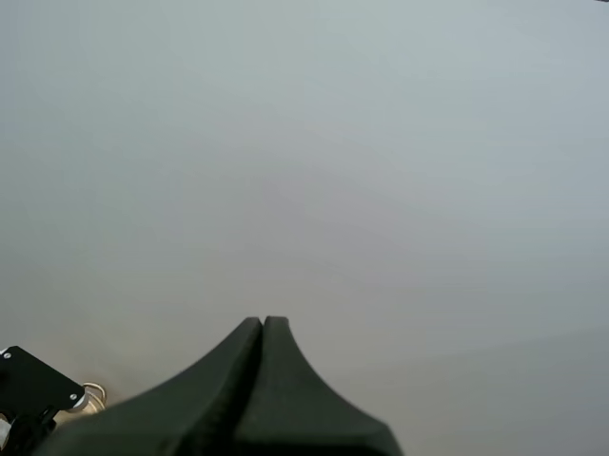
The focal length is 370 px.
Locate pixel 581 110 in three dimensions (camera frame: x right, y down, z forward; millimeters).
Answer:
(275, -122, 365)

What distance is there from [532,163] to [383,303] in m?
0.227

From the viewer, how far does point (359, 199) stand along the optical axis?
433 mm

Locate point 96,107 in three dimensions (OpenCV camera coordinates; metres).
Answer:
(-0.279, -0.165, 0.484)

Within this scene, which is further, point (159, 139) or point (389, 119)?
point (159, 139)

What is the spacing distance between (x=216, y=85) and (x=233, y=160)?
0.089m

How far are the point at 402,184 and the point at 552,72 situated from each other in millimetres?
180

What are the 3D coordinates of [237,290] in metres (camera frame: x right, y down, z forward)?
(-0.096, 0.081, 0.510)

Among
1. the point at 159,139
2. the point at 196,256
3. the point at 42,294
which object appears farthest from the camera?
the point at 42,294

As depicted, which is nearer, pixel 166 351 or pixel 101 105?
pixel 101 105

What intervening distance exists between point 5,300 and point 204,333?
0.421 m

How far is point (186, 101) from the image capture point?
447 mm

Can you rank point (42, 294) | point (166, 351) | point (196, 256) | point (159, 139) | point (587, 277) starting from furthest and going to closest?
point (42, 294), point (166, 351), point (196, 256), point (159, 139), point (587, 277)

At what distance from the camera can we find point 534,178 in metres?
0.390

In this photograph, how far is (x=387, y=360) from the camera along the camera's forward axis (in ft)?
1.581

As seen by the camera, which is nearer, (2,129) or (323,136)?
(323,136)

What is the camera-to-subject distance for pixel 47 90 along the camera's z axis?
1.628ft

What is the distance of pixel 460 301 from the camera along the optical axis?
0.434 metres

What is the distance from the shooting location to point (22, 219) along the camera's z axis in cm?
59.0

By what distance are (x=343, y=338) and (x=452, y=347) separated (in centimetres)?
13.5

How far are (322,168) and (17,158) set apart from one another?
0.469 metres

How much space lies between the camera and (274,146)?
1.434 feet

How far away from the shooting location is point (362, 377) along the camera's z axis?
0.501 metres
